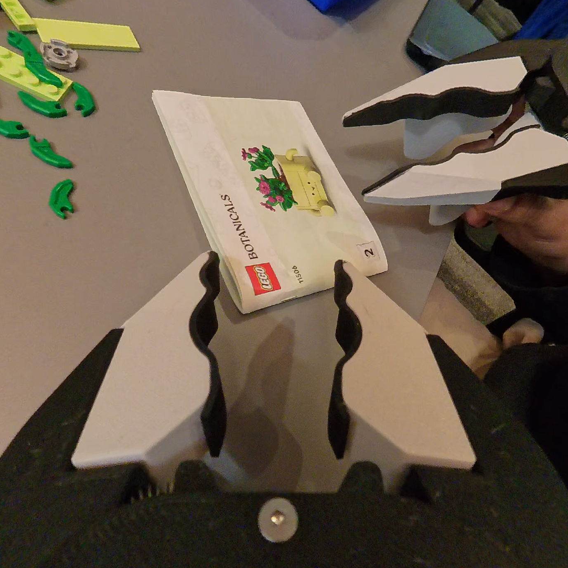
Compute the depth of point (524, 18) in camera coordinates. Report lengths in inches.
61.5 in.
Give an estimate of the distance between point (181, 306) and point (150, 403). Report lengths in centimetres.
3.6 cm.
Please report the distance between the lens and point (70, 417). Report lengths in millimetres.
68 mm.
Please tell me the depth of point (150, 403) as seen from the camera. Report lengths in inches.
2.8 in.
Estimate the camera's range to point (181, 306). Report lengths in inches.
4.0 in.
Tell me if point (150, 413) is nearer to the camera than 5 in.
Yes.
